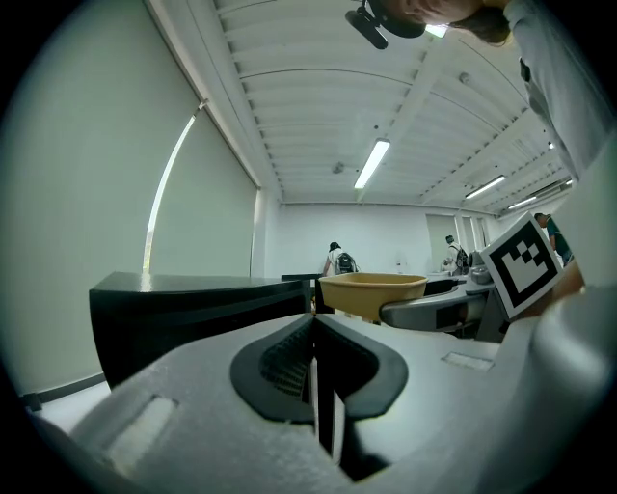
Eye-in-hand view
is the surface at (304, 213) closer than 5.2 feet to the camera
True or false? false
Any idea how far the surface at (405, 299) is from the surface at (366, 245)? Around 11.1 feet.
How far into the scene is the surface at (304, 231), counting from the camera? I'd say 11.0 feet.
